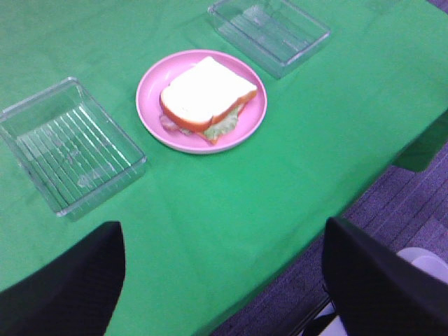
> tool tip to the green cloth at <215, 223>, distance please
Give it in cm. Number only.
36.8
